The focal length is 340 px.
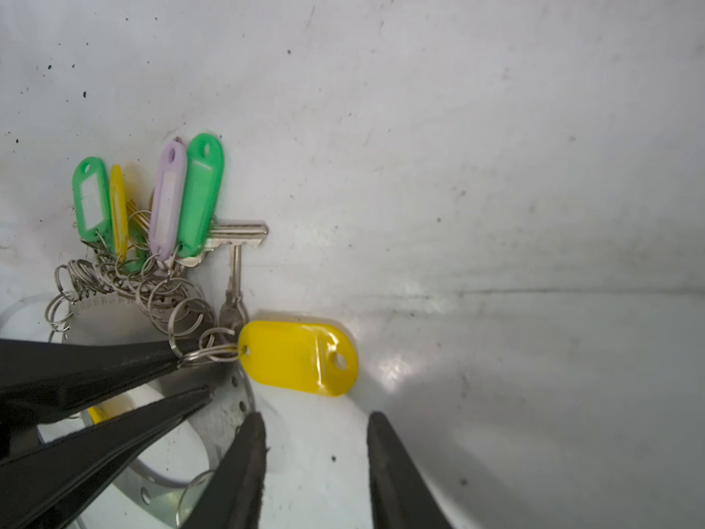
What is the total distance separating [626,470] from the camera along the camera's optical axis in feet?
0.26

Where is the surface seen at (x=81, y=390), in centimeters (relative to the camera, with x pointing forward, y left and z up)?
(12.3, 10.7, -4.6)

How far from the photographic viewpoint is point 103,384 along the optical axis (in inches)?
4.92

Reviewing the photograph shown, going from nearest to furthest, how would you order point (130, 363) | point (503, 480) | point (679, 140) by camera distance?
point (679, 140) → point (503, 480) → point (130, 363)

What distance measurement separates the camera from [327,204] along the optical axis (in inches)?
4.16

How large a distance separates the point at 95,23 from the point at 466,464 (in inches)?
9.84

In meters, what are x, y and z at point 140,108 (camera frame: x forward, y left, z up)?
(0.148, 0.103, 0.071)

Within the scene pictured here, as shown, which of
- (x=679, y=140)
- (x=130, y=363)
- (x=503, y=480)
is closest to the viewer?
(x=679, y=140)

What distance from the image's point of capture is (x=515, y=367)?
0.286ft

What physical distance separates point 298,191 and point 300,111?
0.02 meters

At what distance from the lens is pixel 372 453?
0.299 feet

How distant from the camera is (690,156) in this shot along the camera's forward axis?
68 millimetres

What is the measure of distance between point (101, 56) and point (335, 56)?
0.498 ft

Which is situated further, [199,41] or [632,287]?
[199,41]

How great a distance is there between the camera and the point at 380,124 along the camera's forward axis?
9.4 centimetres

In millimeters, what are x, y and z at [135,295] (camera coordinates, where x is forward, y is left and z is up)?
(151, 104, -14)

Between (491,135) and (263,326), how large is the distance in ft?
0.29

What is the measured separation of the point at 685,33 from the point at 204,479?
0.669 feet

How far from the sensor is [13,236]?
26.2 centimetres

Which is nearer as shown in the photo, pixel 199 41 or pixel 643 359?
pixel 643 359

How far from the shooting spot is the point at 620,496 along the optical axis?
3.21 inches

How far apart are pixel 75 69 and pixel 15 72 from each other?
11.2 cm

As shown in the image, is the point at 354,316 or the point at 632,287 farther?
the point at 354,316
